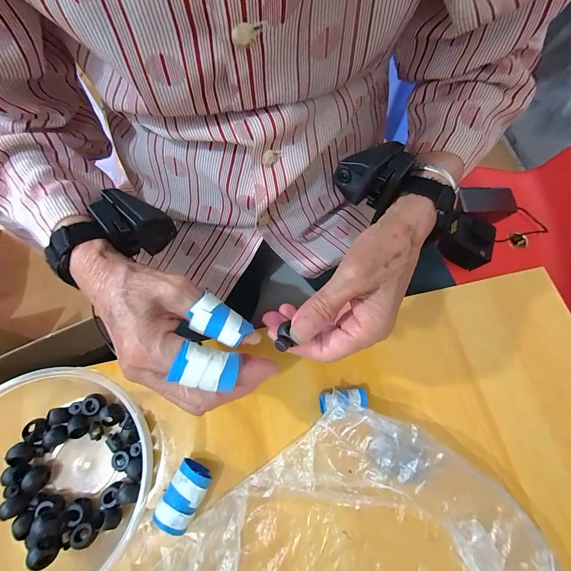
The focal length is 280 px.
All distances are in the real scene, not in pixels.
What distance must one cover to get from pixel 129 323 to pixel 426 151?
257 millimetres

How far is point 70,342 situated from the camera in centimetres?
60.2

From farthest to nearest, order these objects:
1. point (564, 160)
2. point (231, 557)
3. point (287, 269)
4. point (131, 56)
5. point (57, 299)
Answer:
point (57, 299) → point (564, 160) → point (287, 269) → point (231, 557) → point (131, 56)

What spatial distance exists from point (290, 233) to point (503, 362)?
0.841 ft

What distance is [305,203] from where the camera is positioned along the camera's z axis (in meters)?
0.295

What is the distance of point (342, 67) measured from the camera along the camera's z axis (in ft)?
0.675

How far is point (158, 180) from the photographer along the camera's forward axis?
0.286 meters

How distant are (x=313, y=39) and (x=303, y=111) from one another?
52 mm

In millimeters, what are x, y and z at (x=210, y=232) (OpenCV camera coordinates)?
(-87, -62, 328)

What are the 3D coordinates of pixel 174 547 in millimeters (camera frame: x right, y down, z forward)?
(-84, 197, 210)

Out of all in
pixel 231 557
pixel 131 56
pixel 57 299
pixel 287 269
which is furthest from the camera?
pixel 57 299

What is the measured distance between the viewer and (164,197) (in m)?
0.298

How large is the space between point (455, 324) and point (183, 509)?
0.292 m

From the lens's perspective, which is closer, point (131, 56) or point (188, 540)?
point (131, 56)

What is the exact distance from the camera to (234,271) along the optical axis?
33.7cm

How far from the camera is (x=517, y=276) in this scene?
30.8 cm

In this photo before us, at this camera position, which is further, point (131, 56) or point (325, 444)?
point (325, 444)

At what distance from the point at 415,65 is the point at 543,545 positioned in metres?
0.412

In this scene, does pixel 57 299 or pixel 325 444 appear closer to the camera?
pixel 325 444

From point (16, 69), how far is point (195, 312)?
0.204 meters

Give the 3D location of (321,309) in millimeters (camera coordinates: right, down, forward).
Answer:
(24, 16, 186)

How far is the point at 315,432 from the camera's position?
0.770 feet

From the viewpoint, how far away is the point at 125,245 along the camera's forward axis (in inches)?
8.37
